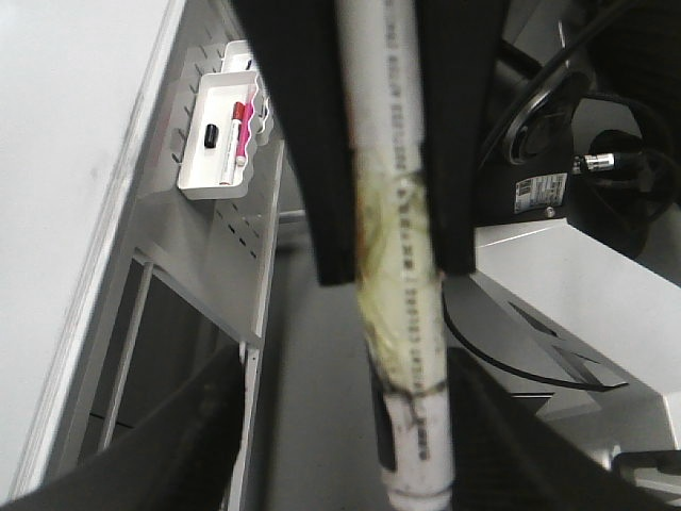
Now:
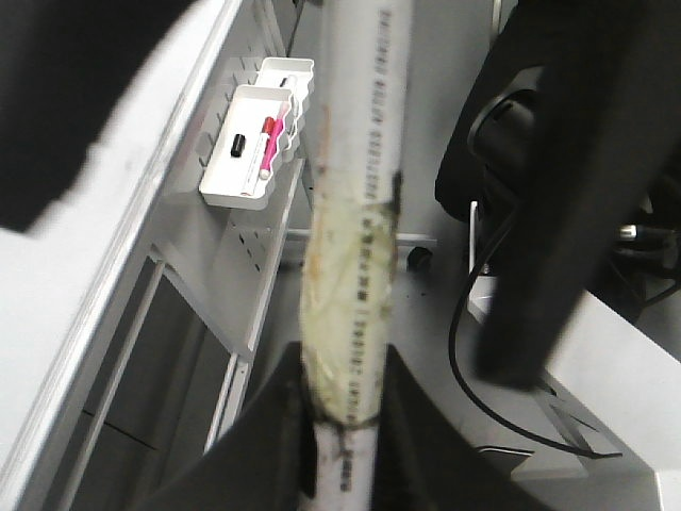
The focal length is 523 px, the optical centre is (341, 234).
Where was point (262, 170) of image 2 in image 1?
[238, 157]
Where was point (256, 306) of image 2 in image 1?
[259, 293]
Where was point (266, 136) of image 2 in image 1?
[237, 122]
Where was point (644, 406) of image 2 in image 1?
[643, 333]
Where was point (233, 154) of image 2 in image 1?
[207, 146]
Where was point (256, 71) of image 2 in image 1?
[220, 58]
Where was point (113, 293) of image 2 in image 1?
[98, 301]
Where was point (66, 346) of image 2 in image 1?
[59, 359]
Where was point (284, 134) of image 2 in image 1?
[255, 117]
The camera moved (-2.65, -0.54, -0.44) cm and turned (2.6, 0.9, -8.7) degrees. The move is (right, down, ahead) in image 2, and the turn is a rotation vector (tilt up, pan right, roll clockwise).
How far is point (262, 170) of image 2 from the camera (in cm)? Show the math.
Match in image 1: (238, 157)
Lens distortion: small
Corrected for the turn = (238, 157) rotated by (-2.6, -0.9, 8.7) degrees = (241, 166)
Disparity in x = 241 − 262 = -21 px
Pixels from centre = 241 − 341 = -100 px
Depth = (focal length × move right − pixels from centre × move ahead) ÷ disparity = (523 × (-2.65) − (-100) × (-0.44)) ÷ (-21) = (-1385.95 − 44) ÷ (-21) = -1429.95 ÷ (-21) = 68.1 cm
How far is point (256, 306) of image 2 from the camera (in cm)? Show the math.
Match in image 1: (259, 293)
Lens distortion: small
Corrected for the turn = (259, 293) rotated by (-2.6, -0.9, 8.7) degrees = (240, 303)
Disparity in x = 240 − 256 = -16 px
Pixels from centre = 240 − 341 = -101 px
Depth = (focal length × move right − pixels from centre × move ahead) ÷ disparity = (523 × (-2.65) − (-101) × (-0.44)) ÷ (-16) = (-1385.95 − 44.44) ÷ (-16) = -1430.39 ÷ (-16) = 89.4 cm
